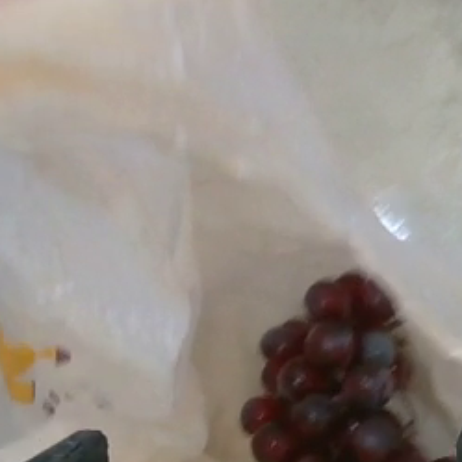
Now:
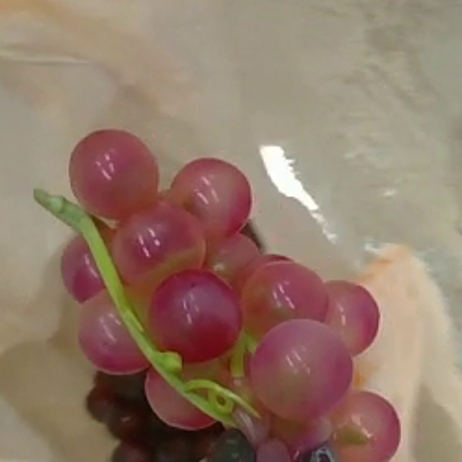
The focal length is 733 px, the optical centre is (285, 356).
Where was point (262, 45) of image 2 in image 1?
[347, 97]
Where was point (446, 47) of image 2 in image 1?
out of view
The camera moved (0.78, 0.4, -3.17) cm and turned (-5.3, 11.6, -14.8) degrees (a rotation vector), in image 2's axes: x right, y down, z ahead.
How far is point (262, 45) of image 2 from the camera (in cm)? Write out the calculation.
In image 1: (347, 97)
Lens distortion: small
Without the rotation = (347, 97) rotated by (5.3, -11.6, 14.8) degrees = (275, 27)
Parallax in y = 27 − 45 = -18 px
Pixels from centre = 27 − 356 = -329 px
Depth = (focal length × move down − pixels from centre × move ahead) / parallax = (733 × 0.4 − (-329) × (-3.17)) / (-18) = (293.2 − 1042.93) / (-18) = -749.73 / (-18) = 41.7 cm
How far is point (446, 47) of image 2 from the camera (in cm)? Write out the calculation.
In image 1: out of view, so can't triangulate
Estimated depth ≈ 40.1 cm
